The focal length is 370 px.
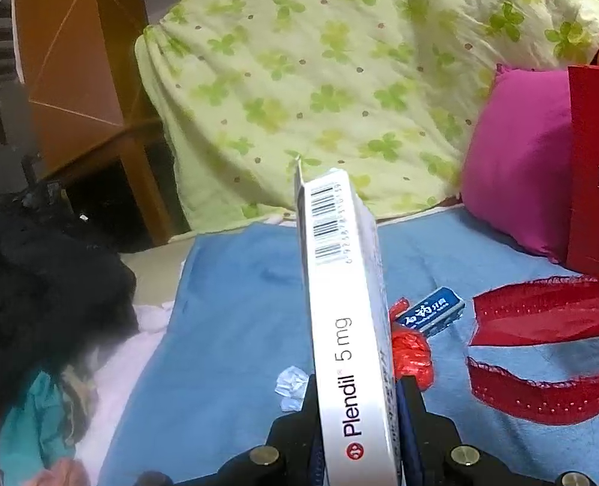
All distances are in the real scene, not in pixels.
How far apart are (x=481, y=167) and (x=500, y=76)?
0.261 m

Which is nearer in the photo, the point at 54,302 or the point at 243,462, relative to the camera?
the point at 243,462

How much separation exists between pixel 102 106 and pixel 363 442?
119.3 cm

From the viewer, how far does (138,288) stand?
880mm

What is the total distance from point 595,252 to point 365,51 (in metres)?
0.881

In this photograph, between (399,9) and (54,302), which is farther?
(399,9)

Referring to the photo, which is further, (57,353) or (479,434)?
(57,353)

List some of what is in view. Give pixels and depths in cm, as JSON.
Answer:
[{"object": "white Plendil medicine box", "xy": [346, 337], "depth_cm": 8.8}, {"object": "green flowered quilt", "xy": [359, 60], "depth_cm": 102.4}, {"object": "pink pillow", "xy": [516, 167], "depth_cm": 54.9}, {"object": "blue cloth", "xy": [239, 337], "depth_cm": 60.1}, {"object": "white scrap", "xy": [291, 384], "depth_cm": 44.4}, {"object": "blue packet", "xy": [434, 309], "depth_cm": 44.3}]

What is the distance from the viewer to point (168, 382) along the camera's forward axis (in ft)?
1.780

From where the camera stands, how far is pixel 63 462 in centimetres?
38.2

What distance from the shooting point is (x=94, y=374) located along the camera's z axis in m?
0.645

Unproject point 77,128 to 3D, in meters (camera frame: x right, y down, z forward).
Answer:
(-0.725, -0.386, 0.986)

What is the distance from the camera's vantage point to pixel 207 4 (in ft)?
3.368

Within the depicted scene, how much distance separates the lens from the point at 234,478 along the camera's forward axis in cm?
6.6

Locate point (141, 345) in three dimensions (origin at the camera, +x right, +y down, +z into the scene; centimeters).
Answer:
(-33.8, 20.2, 70.2)

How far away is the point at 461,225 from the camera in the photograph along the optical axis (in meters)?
0.744

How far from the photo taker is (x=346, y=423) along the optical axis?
0.075 metres

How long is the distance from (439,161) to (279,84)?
0.540m
